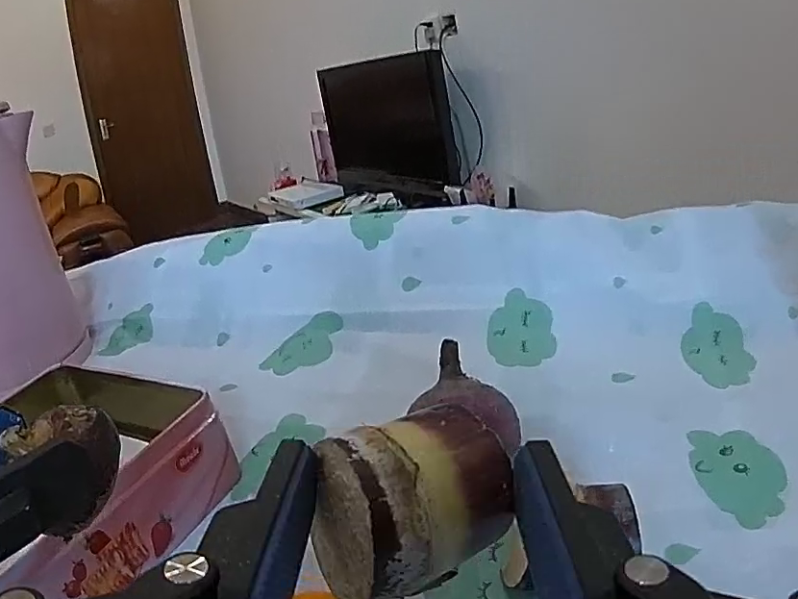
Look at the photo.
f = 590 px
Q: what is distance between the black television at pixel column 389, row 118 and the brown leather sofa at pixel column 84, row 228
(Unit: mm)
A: roughly 2154 millimeters
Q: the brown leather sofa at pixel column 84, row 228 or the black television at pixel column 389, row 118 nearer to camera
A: the black television
